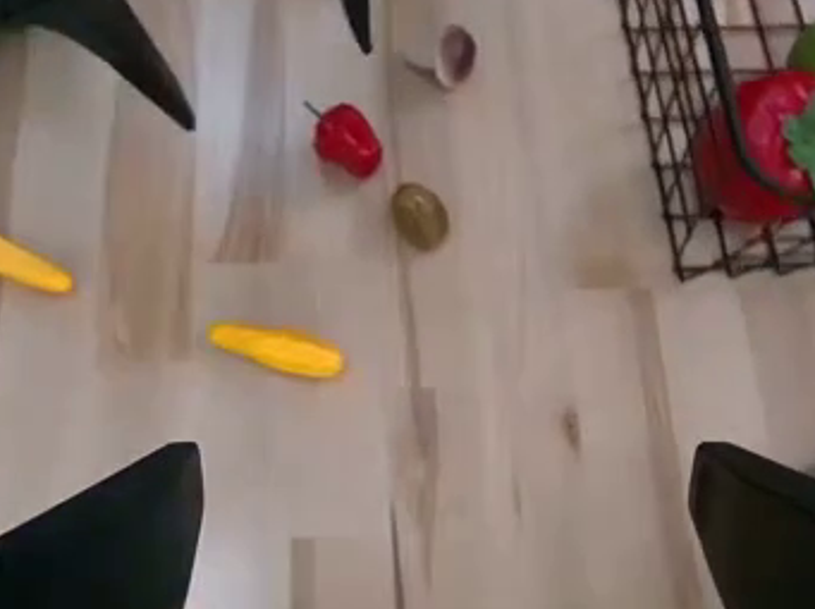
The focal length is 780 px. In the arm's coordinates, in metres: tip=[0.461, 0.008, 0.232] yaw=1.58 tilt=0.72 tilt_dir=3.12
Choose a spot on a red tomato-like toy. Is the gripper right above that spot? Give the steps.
Red tomato-like toy: pixel (797, 122)
Where the gripper would land: (402, 595)
Error right in the image ≈ 0.168 m
Error up in the image ≈ 0.190 m
Image right, in the arm's axes = (cos(yaw), sin(yaw)) = (cos(1.58), sin(1.58)) = (-0.009, 1.000)
Image up, in the arm's axes = (-sin(yaw), cos(yaw)) = (-1.000, -0.009)
Move = error right × image right + error up × image up = 0.168 × (-0.009, 1.000) + 0.190 × (-1.000, -0.009) = (-0.192, 0.166) m
New position = tip + move = (0.461, 0.008) + (-0.192, 0.166) = (0.269, 0.174) m
Distance to move = √((-0.192)² + 0.166²) = 0.254 m
Lined up (within 0.02 m)? 0.254 ≥ 0.02, so no
